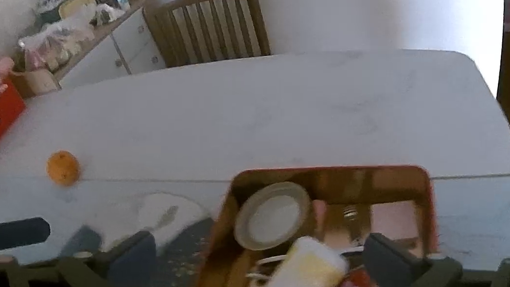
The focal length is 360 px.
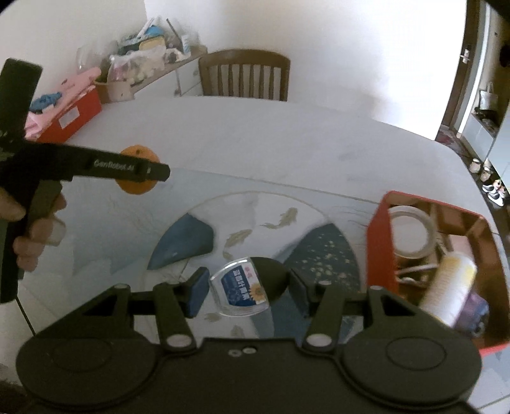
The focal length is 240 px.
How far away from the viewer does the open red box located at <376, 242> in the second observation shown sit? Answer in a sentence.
The depth is 23.1 cm.
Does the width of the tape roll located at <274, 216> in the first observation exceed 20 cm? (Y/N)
N.
